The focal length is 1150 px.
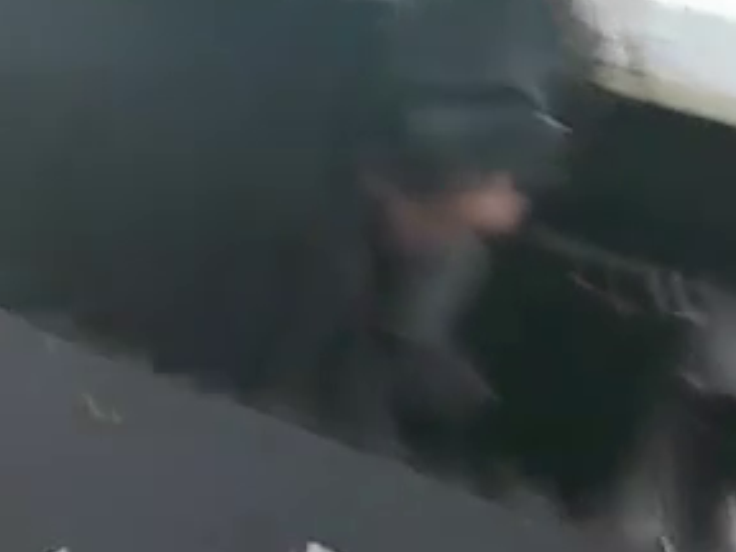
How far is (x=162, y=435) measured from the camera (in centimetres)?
50.4

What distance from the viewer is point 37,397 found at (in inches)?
20.14

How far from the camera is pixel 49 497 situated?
0.452 m

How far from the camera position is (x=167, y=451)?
49.5cm

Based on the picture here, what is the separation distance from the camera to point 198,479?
18.95 inches

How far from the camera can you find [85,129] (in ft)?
2.296

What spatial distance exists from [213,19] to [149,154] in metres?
0.092

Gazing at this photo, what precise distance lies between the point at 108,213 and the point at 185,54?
116 mm

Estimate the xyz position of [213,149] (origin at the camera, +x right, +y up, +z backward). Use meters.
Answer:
(-0.094, 0.077, -0.703)

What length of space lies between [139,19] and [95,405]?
25.6 centimetres

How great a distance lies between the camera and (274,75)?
683 mm

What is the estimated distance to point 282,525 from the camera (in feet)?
1.530

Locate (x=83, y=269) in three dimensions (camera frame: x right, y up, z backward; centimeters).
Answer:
(-18.6, 0.5, -74.4)

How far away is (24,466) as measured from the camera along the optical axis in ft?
1.533

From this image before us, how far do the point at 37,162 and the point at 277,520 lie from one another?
13.55 inches

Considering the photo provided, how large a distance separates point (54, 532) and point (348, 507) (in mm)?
125

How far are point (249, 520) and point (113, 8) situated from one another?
1.105ft

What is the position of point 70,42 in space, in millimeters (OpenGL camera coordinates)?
(-174, 137, -676)
